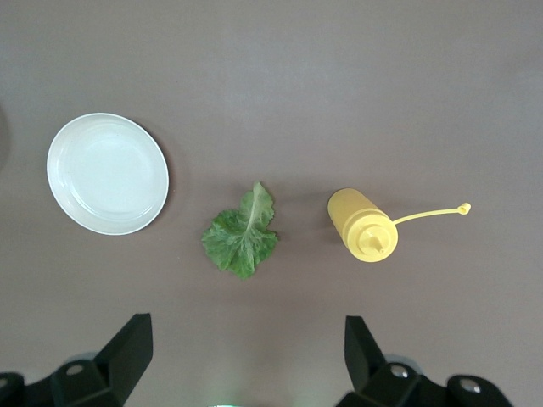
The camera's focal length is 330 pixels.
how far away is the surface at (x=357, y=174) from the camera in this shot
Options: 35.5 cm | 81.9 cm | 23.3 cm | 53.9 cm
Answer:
53.9 cm
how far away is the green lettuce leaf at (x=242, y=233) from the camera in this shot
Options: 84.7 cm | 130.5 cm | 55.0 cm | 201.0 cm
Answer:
55.0 cm
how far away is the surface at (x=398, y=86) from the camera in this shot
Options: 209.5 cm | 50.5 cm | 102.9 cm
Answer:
50.5 cm
